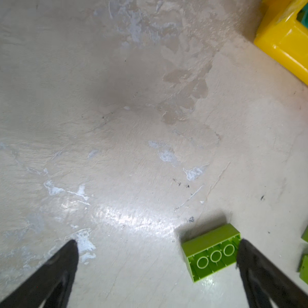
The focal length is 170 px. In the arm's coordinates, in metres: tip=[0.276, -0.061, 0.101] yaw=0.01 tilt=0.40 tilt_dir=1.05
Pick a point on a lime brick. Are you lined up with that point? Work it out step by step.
Lime brick: at (211, 245)
Where the gripper would land: (137, 190)
Gap right in the picture ≈ 0.074 m
Gap up in the picture ≈ -0.056 m
Picture right, in the arm's axes = (cos(yaw), sin(yaw)) = (cos(0.01), sin(0.01)) = (1.000, 0.010)
Picture up, in the arm's axes = (-sin(yaw), cos(yaw)) = (-0.010, 1.000)
Move = gap right × picture right + gap up × picture up = 0.074 × (1.000, 0.010) + (-0.056) × (-0.010, 1.000) = (0.075, -0.055) m
Goal = tip + move = (0.276, -0.061) + (0.075, -0.055) = (0.351, -0.116) m
Distance to move = √(0.075² + (-0.055)²) = 0.093 m
Lined up (within 0.02 m)? 0.093 ≥ 0.02, so no
